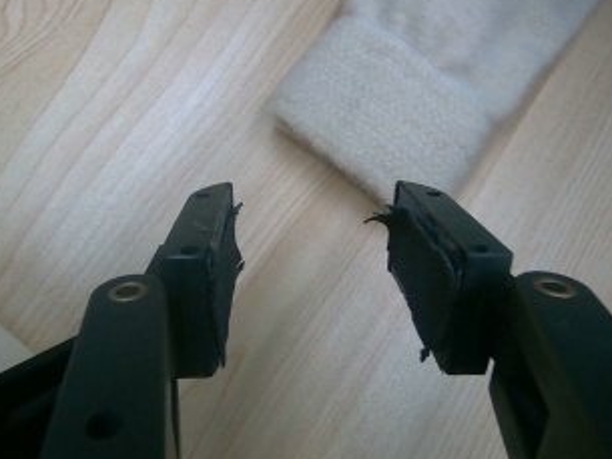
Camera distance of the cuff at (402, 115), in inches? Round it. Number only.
6
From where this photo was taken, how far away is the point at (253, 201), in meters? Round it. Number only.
0.16
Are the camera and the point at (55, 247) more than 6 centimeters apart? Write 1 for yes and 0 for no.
1
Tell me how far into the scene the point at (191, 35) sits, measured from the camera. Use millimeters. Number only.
180
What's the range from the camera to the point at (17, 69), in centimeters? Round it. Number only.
16
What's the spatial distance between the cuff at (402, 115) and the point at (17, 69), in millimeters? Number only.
150
